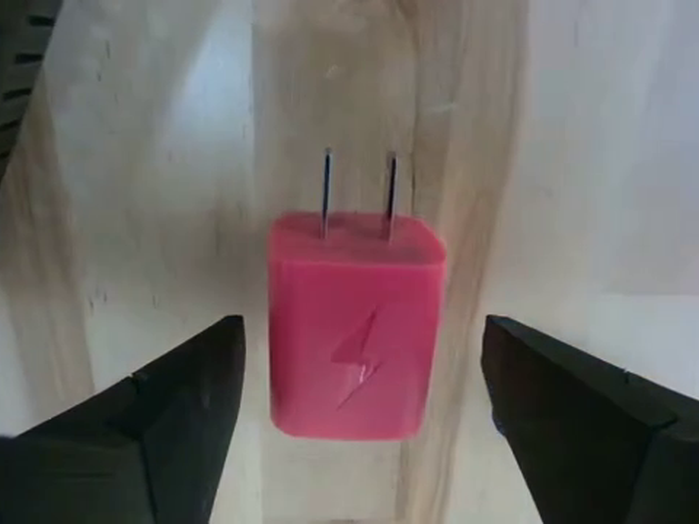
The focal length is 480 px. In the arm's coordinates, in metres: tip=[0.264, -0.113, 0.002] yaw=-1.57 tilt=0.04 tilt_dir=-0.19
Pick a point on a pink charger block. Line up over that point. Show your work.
Pink charger block: pixel (354, 281)
Going straight down, the gripper lands at: (373, 337)
Gap right in the picture ≈ -0.005 m
Gap up in the picture ≈ 0.021 m
Picture right, in the arm's axes = (cos(yaw), sin(yaw)) = (cos(-1.57), sin(-1.57)) = (0.001, -1.000)
Picture up, in the arm's axes = (-sin(yaw), cos(yaw)) = (1.000, 0.001)
Move = gap right · picture right + gap up · picture up = -0.005 · (0.001, -1.000) + 0.021 · (1.000, 0.001) = (0.021, 0.005) m
New position = tip + move = (0.264, -0.113) + (0.021, 0.005) = (0.285, -0.108) m
Length of the move = √(0.021² + 0.005²) = 0.022 m
Lined up already (within 0.02 m)? 0.022 ≥ 0.02, so no
